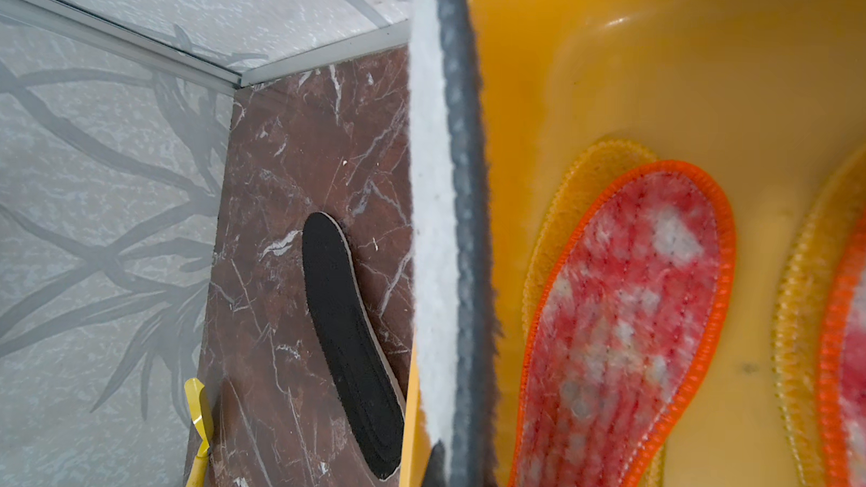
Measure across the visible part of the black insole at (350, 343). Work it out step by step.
Actual size ≈ 23.5 cm
Opposite edges: (306, 219), (396, 468)
Size in the image = √((396 − 306)² + (468 − 219)²) = 265 px
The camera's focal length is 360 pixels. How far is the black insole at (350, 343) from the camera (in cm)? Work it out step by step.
Distance from the camera = focal length × actual size / size in the image = 360 × 23.5 / 265 = 31.9 cm
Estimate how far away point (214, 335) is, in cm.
54.2
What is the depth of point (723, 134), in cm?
15.2
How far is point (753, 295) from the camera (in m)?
0.142
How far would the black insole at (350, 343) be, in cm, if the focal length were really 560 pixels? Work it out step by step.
Distance from the camera = focal length × actual size / size in the image = 560 × 23.5 / 265 = 49.7 cm
